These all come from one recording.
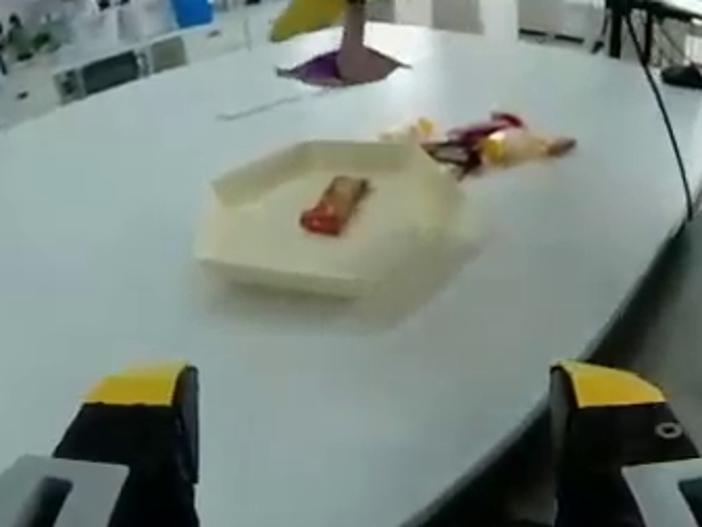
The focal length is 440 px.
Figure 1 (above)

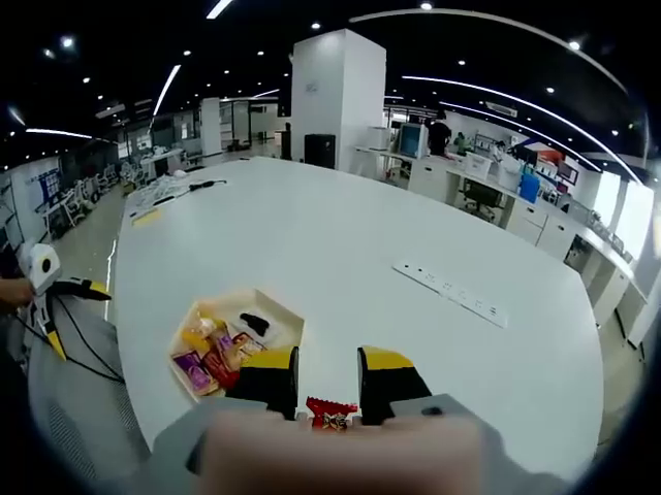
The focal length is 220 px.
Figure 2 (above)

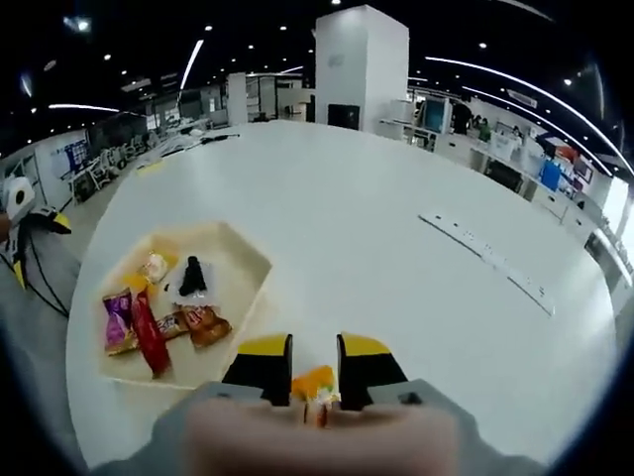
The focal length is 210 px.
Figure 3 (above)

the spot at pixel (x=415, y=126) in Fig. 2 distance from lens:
189.5 centimetres
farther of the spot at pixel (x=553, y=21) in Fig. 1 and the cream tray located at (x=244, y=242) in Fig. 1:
the spot at pixel (x=553, y=21) in Fig. 1
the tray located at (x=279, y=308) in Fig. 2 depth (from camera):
32.8 centimetres
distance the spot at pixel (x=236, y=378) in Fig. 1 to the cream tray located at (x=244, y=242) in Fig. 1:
12.6 centimetres
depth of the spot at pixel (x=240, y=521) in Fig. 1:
17.1 centimetres
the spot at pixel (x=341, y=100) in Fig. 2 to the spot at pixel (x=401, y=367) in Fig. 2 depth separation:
220.2 centimetres
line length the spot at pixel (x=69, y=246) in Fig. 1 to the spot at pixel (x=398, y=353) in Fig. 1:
32.9 centimetres
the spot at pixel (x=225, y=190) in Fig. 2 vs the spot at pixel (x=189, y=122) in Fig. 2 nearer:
the spot at pixel (x=225, y=190) in Fig. 2
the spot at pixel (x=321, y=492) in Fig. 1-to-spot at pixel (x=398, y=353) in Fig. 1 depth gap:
6.3 centimetres
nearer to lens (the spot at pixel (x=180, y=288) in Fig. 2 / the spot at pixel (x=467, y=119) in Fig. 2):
the spot at pixel (x=180, y=288) in Fig. 2
